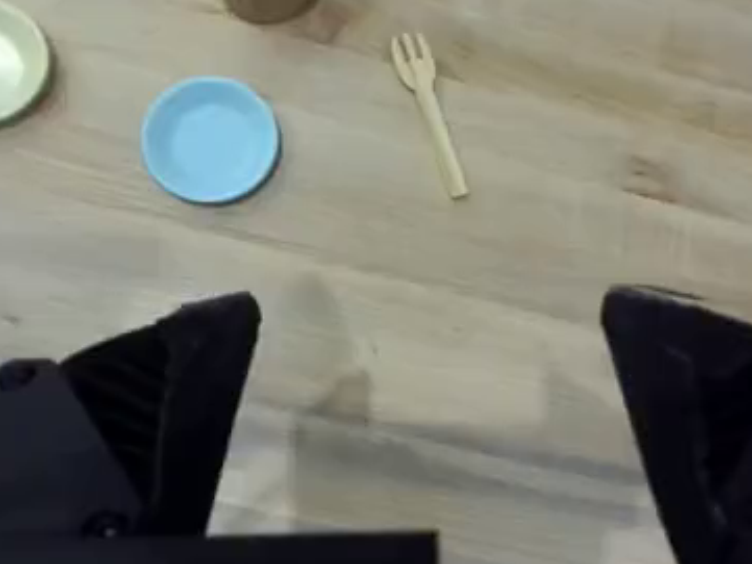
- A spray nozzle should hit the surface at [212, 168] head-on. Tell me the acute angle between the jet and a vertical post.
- 3°
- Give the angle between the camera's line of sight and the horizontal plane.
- 79°
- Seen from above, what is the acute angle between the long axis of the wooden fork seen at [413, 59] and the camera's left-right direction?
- 73°
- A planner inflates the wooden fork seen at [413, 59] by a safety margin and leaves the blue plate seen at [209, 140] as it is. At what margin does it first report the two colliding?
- 3.3 inches
